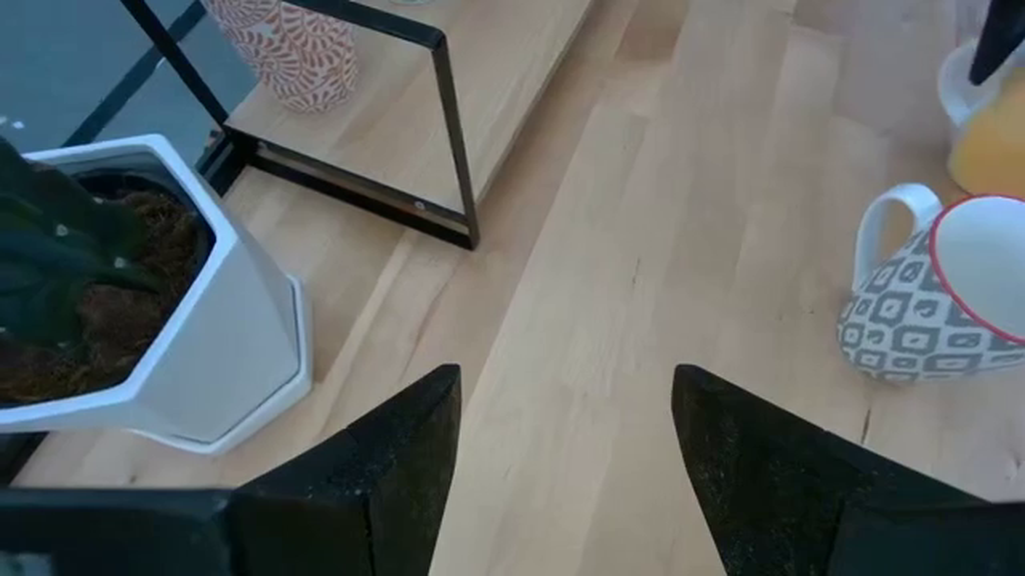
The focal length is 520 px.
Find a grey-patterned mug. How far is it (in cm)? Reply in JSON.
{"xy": [931, 327], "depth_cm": 26.5}
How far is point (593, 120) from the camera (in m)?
0.43
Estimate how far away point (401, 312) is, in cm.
35.9
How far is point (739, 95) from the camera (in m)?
0.44
